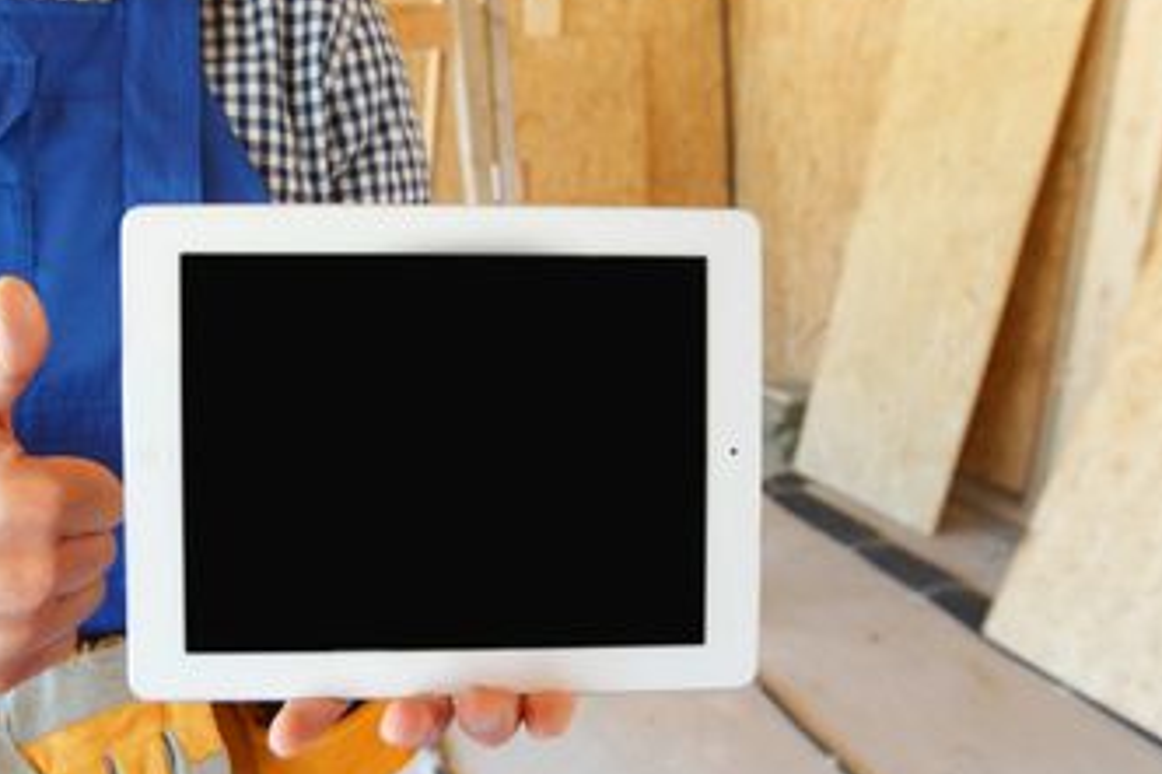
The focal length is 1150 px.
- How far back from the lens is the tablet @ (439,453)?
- 47.2 cm
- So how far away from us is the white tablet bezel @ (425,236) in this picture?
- 44.8 cm
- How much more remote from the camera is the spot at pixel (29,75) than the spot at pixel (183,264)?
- 7.4 cm
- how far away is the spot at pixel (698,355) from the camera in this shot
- 47.7 cm
